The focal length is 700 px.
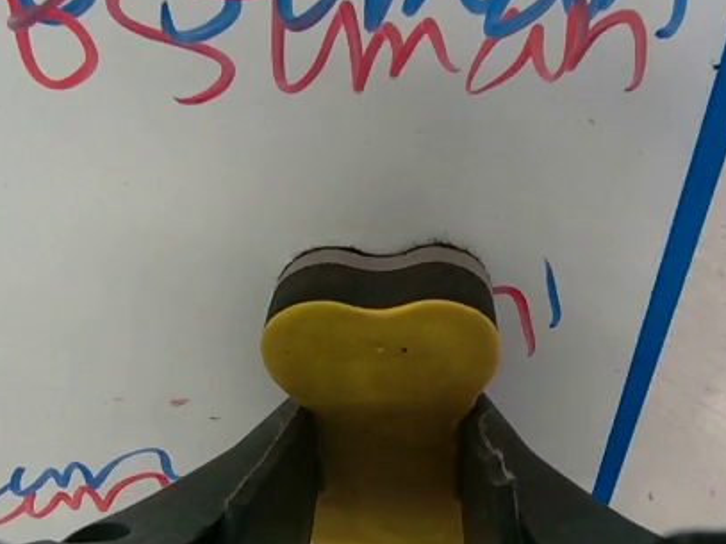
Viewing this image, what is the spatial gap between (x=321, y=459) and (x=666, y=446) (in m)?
0.101

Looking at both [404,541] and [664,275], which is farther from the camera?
[664,275]

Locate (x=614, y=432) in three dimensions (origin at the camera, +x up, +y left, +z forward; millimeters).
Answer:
(-44, -69, 185)

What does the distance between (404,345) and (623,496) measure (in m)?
0.108

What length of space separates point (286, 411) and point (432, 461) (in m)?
0.030

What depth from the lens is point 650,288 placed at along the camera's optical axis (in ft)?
0.559

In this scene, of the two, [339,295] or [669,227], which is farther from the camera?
[669,227]

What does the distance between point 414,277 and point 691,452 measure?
107 mm

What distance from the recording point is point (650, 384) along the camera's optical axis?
0.179 metres

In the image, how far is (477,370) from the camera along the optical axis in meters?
0.121

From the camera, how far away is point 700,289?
0.170 m

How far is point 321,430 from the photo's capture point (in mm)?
132

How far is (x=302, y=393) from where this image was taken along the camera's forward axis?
12.8 centimetres

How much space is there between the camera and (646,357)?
0.177m

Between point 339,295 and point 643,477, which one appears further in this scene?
point 643,477

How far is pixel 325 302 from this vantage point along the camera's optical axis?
12.0 centimetres

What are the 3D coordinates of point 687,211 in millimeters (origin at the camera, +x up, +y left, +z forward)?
(15, -80, 166)

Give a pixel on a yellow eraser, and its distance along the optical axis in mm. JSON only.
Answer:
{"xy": [380, 373], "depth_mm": 122}
